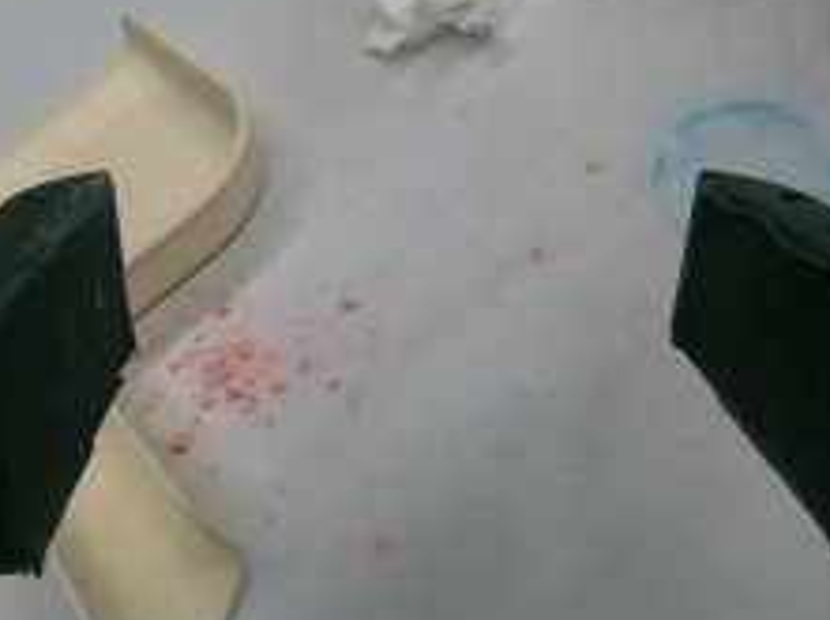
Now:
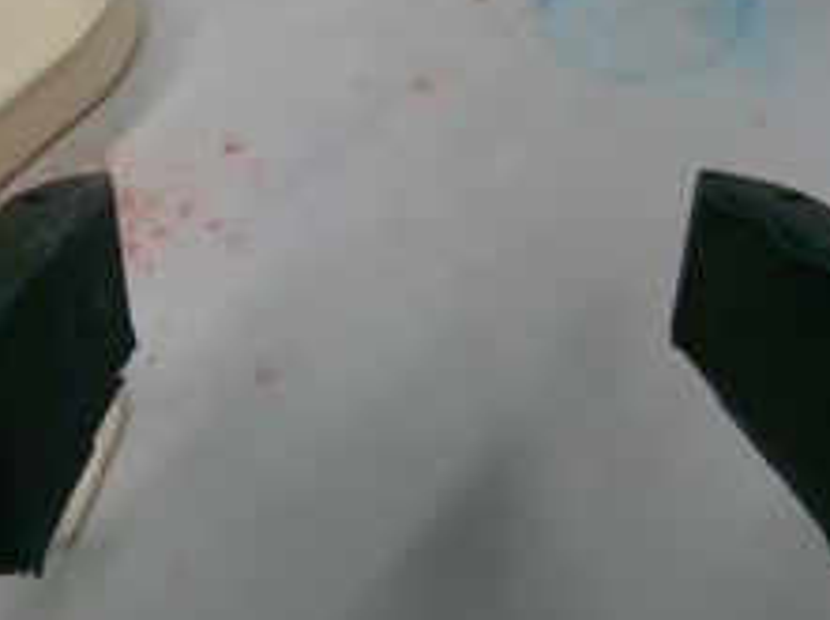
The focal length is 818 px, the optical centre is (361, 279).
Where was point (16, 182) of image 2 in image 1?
[140, 324]
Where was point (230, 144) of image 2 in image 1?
[349, 302]
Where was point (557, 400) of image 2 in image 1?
[683, 596]
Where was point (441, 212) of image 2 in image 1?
[559, 387]
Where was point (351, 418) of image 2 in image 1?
[470, 598]
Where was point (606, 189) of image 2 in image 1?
hidden
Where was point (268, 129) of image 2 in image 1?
[386, 289]
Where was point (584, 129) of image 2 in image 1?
hidden
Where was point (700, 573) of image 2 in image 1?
out of view
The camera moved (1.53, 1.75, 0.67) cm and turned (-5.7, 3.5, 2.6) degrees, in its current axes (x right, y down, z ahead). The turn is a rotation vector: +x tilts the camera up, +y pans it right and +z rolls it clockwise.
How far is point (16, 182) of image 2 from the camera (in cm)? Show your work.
In image 1: (140, 324)
Lens distortion: small
Without the rotation = (140, 324) rotated by (5.7, -3.5, -2.6) degrees = (86, 254)
Shift in y = 254 - 182 = 72 px
Pixels from centre = 254 - 279 = -25 px
Depth = (focal length * move down - pixels from centre * move ahead) / shift = (818 * 1.75 - (-25) * 0.67) / 72 = (1431.5 - (-16.75)) / 72 = 1448.25 / 72 = 20.1 cm
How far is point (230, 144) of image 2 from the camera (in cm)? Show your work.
In image 1: (349, 302)
Lens distortion: small
Without the rotation = (349, 302) rotated by (5.7, -3.5, -2.6) degrees = (298, 222)
Shift in y = 222 - 144 = 78 px
Pixels from centre = 222 - 279 = -57 px
Depth = (focal length * move down - pixels from centre * move ahead) / shift = (818 * 1.75 - (-57) * 0.67) / 78 = (1431.5 - (-38.19)) / 78 = 1469.69 / 78 = 18.8 cm
